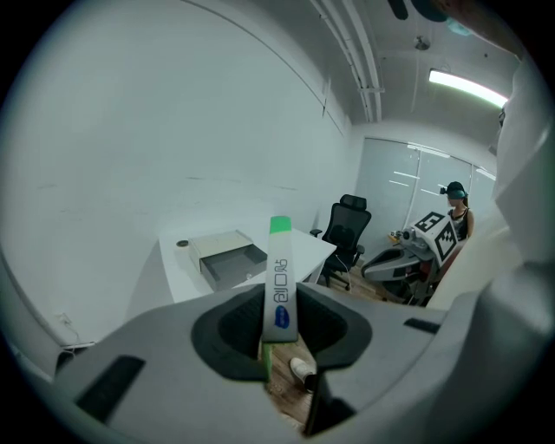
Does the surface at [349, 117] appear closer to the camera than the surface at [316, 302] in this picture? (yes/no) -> No
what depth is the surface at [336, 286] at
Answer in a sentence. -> The surface at [336, 286] lies at roughly 1468 millimeters from the camera.
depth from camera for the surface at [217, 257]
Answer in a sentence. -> By my estimate, the surface at [217, 257] is 425 millimeters from the camera.
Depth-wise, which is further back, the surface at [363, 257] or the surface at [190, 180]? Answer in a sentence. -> Between the surface at [363, 257] and the surface at [190, 180], the one lying at greater depth is the surface at [363, 257].
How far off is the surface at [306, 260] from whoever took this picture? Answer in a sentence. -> The distance between the lens and the surface at [306, 260] is 597 millimeters.
